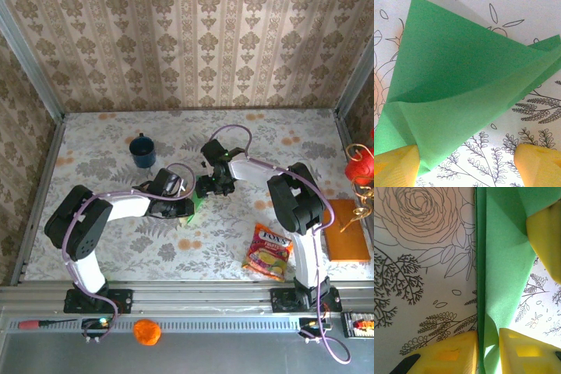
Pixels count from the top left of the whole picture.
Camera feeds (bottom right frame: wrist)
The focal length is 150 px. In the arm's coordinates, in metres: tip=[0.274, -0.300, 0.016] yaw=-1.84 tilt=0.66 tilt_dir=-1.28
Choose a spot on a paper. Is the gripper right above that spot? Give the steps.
Paper: at (504, 265)
Where the gripper would land: (486, 335)
Error right in the image ≈ 0.012 m
Error up in the image ≈ 0.043 m
Image right, in the arm's axes = (cos(yaw), sin(yaw)) = (cos(-1.84), sin(-1.84)) = (-0.266, -0.964)
Image up, in the arm's axes = (-sin(yaw), cos(yaw)) = (0.964, -0.266)
Move = error right * image right + error up * image up = 0.012 * (-0.266, -0.964) + 0.043 * (0.964, -0.266) = (0.038, -0.023) m
Goal = tip + move = (0.274, -0.300) + (0.038, -0.023) = (0.312, -0.323) m
Distance to move = sqrt(0.038^2 + (-0.023)^2) = 0.044 m
Lined up (within 0.02 m)? 0.044 >= 0.02, so no
